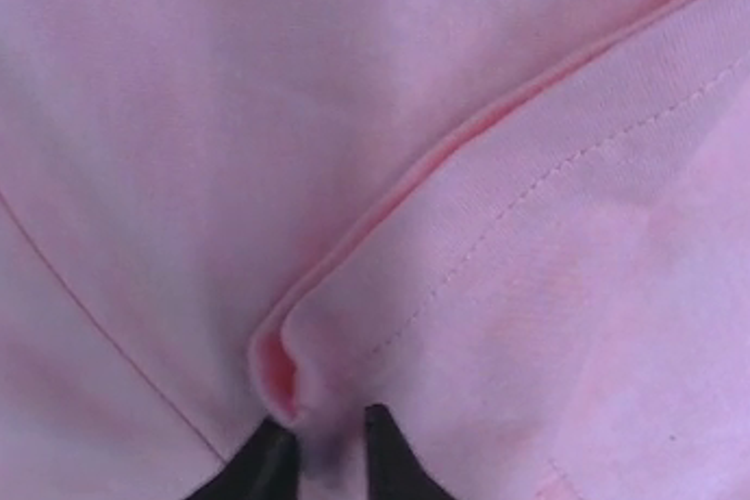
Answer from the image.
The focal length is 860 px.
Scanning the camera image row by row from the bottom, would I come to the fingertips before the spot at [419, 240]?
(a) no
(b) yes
(b)

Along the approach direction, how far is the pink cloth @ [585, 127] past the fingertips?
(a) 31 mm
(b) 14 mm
(a)

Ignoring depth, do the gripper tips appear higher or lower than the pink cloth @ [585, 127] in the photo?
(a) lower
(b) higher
(a)

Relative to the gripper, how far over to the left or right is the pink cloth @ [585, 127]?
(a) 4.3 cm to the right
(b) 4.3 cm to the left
(a)

